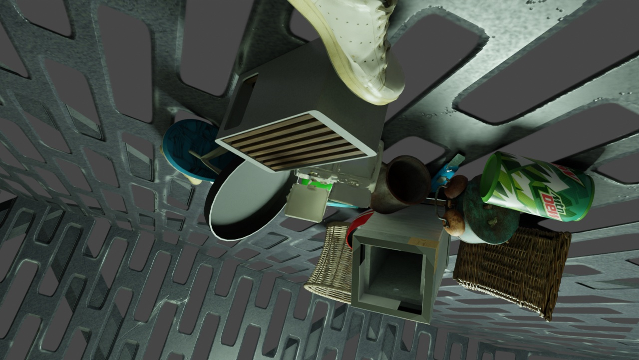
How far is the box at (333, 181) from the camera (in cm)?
75.2
